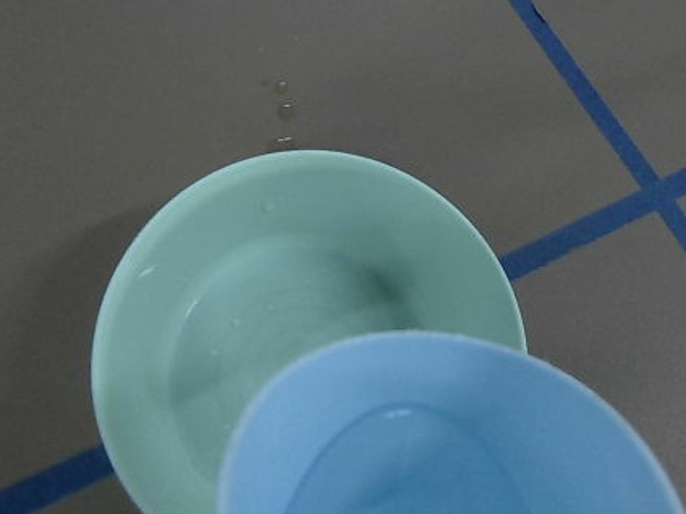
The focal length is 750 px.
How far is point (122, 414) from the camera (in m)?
0.203
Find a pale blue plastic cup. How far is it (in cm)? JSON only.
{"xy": [414, 440], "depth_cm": 16.2}
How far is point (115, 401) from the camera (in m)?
0.201
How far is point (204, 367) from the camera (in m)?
0.238
